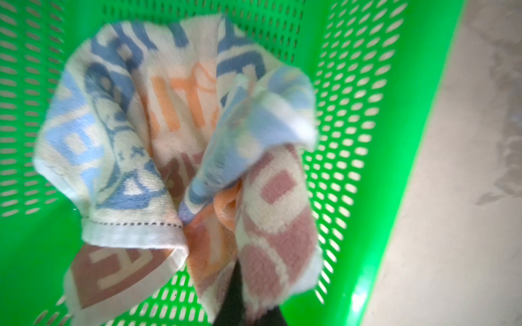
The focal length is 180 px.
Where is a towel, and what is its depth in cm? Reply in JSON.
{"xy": [153, 83], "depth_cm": 15.1}
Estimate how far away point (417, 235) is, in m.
0.22
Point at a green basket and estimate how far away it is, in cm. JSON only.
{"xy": [347, 40], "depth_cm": 13.7}
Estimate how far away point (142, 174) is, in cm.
13.0
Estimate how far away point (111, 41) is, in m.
0.14
